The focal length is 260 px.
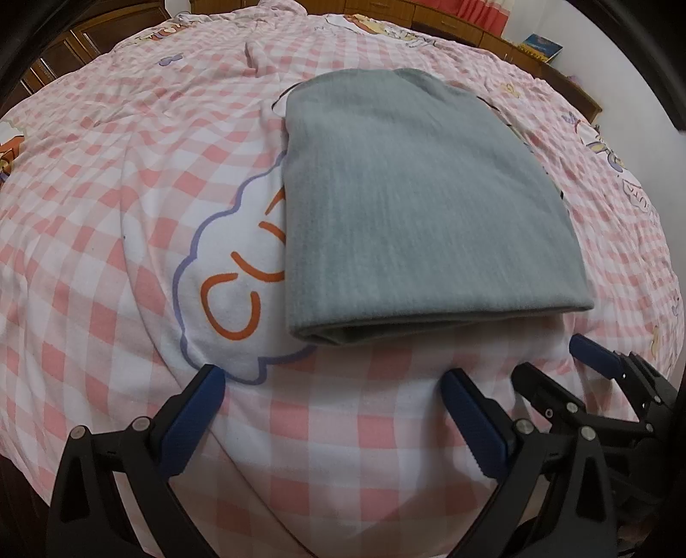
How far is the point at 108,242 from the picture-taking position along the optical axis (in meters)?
0.10

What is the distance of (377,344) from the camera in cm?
9.7

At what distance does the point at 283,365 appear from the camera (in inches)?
3.64

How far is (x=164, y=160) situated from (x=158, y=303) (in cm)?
10.3

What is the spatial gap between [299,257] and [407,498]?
0.355 feet

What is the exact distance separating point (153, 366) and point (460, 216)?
144 millimetres

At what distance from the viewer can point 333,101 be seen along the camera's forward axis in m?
0.13

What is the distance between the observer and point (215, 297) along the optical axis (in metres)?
0.10

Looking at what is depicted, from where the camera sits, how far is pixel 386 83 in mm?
147

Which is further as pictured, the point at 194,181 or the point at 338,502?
the point at 194,181

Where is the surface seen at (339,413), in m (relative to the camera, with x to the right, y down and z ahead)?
(0.003, 0.045, 0.092)

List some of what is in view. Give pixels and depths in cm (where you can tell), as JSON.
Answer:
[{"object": "book", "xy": [541, 45]}, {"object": "grey pants", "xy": [412, 206], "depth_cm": 9.7}, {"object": "pink checked bedspread", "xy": [107, 215]}]

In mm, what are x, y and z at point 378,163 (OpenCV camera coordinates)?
(21, -59, 107)

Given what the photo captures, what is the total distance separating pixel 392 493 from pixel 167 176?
19.7 cm

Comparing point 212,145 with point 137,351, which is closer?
point 137,351

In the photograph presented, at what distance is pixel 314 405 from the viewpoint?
91 mm

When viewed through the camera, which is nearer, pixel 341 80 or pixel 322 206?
pixel 322 206

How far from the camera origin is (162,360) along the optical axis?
0.09 m
